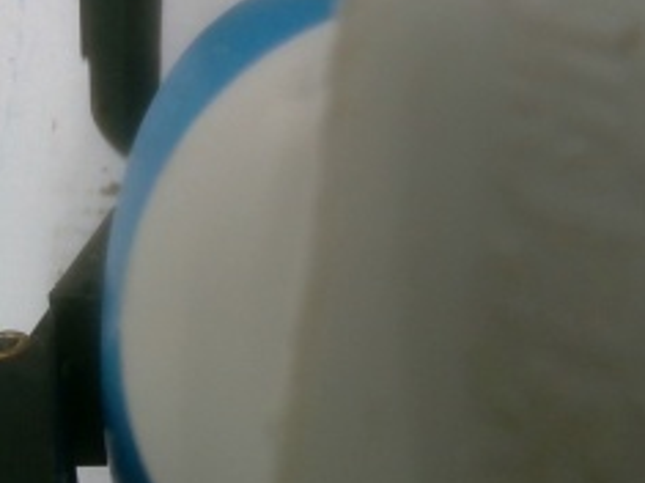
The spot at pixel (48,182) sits 290 mm from the camera.
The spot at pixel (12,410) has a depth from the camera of 64 mm.
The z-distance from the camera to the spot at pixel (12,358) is 73 mm.
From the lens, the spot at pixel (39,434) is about 62 mm away.
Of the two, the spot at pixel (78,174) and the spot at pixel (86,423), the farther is the spot at pixel (78,174).
